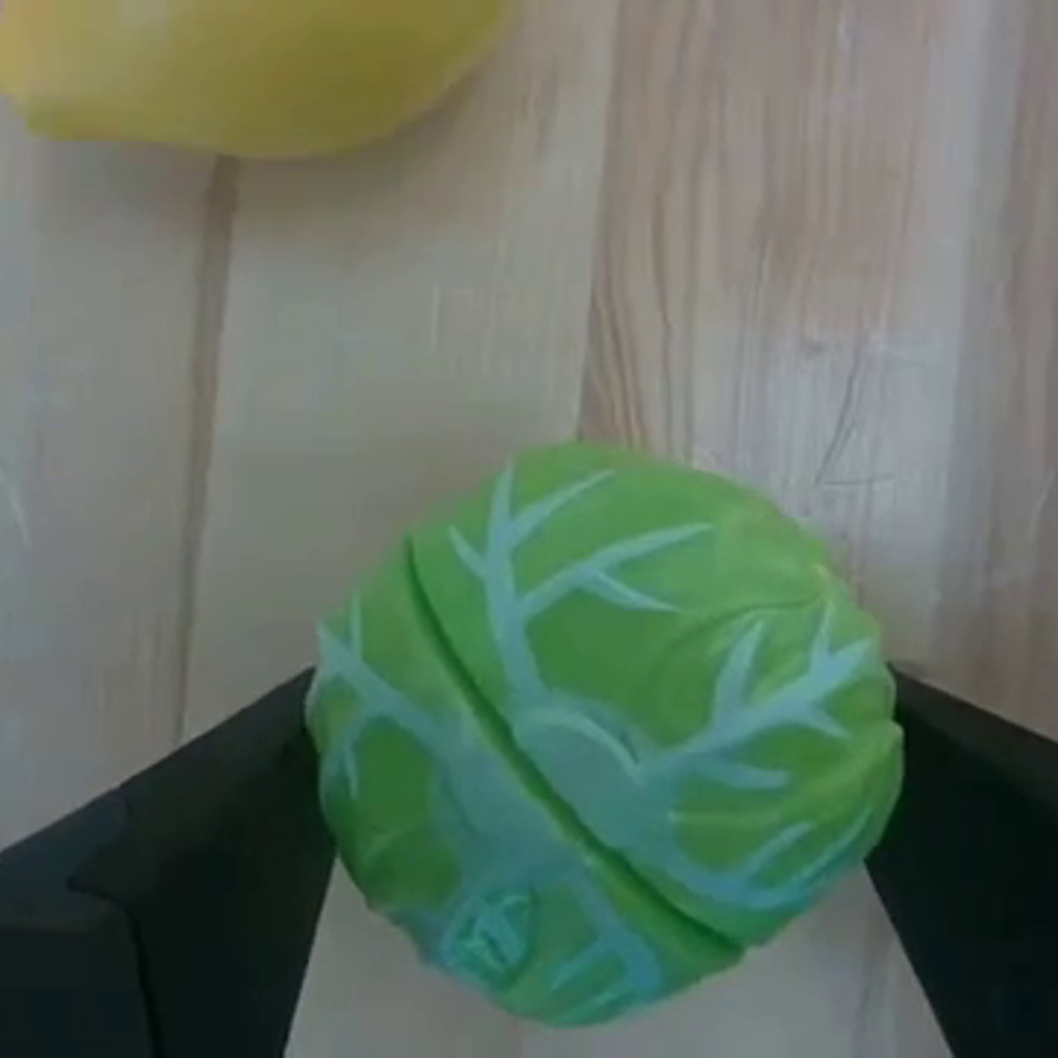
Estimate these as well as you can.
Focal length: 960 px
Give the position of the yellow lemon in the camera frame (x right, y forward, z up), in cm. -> -2.4, 8.8, 4.3
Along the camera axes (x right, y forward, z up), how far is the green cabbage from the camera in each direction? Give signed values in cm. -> 0.8, 7.5, -1.5
